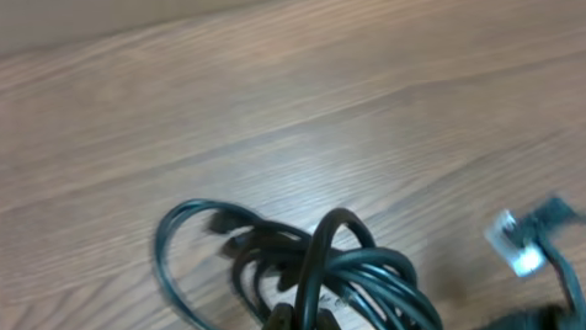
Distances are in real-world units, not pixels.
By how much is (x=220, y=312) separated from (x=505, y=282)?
27.6 cm

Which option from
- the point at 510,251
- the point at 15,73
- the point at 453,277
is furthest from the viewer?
the point at 15,73

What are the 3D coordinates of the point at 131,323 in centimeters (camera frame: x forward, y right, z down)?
(34.3, -13.9, 13.7)

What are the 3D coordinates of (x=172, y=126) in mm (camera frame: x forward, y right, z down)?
(412, -121, -39)

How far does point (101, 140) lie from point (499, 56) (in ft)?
1.504

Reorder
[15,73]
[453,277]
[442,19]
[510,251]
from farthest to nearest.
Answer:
[442,19] → [15,73] → [453,277] → [510,251]

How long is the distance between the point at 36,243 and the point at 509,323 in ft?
1.254

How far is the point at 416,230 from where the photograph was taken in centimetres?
39.3

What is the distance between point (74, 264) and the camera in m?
0.357

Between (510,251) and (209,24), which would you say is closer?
(510,251)

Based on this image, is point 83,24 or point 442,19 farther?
point 442,19

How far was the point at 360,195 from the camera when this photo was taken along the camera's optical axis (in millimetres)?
402

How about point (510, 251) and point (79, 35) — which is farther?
point (79, 35)

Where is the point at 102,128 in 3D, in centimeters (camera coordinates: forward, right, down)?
(40.6, -18.8, -3.6)

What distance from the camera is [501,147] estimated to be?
0.435m

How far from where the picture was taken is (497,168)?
42.5 cm

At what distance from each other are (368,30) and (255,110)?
172 millimetres

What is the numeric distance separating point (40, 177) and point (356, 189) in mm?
303

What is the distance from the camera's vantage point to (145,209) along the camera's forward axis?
0.379 m

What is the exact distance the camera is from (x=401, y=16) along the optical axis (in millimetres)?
488

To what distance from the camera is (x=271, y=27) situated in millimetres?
466

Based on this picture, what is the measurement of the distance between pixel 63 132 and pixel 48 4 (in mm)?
120

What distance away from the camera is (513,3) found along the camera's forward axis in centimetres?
51.2
